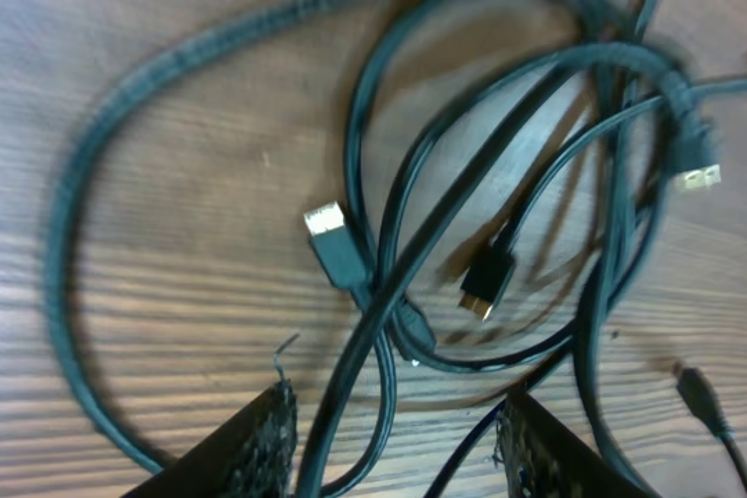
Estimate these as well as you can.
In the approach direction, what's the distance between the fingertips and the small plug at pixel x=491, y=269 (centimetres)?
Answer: 7.7 centimetres.
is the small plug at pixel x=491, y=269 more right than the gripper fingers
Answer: Yes.
